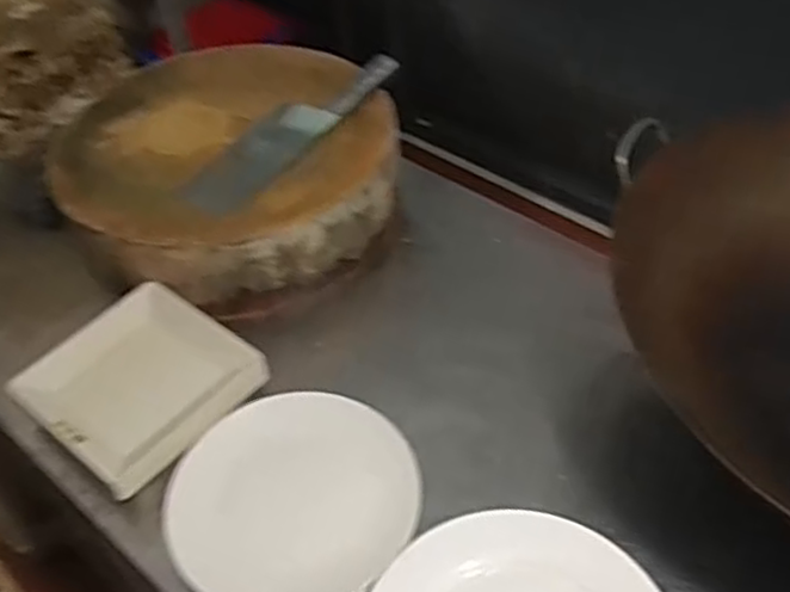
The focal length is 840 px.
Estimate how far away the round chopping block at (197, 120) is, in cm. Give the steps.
Edge pixels: (45, 182), (396, 182)
Physical size ≈ 44.7 cm
Size in pixels = 396 - 45 = 351 px
Distance from the camera = focal length · physical size / size in pixels = 840 · 44.7 / 351 = 107.0 cm
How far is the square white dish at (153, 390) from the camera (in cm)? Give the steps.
Edge pixels: (65, 448), (214, 320)
Physical size ≈ 20.2 cm
Size in pixels = √((214 - 65)² + (448 - 320)²) = 196 px
Distance from the camera = focal length · physical size / size in pixels = 840 · 20.2 / 196 = 86.6 cm
